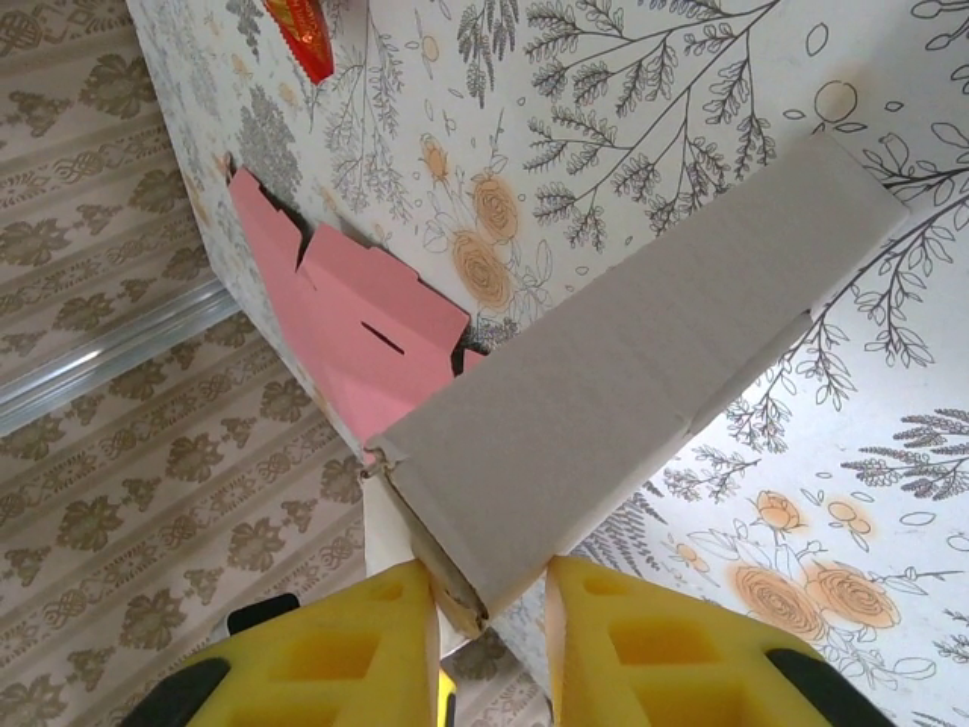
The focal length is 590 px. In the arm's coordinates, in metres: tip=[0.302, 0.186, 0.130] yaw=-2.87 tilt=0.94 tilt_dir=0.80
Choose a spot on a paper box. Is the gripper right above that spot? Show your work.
Paper box: pixel (503, 470)
Going straight down, the gripper lands at: (861, 258)
Gap right in the picture ≈ -0.007 m
Gap up in the picture ≈ 0.019 m, after correcting for the viewing angle (in raw pixels, the point is below the landing spot)
Picture right, in the arm's axes = (cos(yaw), sin(yaw)) = (cos(-2.87), sin(-2.87)) = (-0.963, -0.268)
Picture up, in the arm's axes = (-sin(yaw), cos(yaw)) = (0.268, -0.963)
Move = gap right × picture right + gap up × picture up = -0.007 × (-0.963, -0.268) + 0.019 × (0.268, -0.963) = (0.012, -0.016) m
Target = tip + move = (0.302, 0.186) + (0.012, -0.016) = (0.314, 0.170) m
Distance to move = √(0.012² + (-0.016)²) = 0.02000 m
Lined up (within 0.02 m)? 0.02000 ≥ 0.02, so no
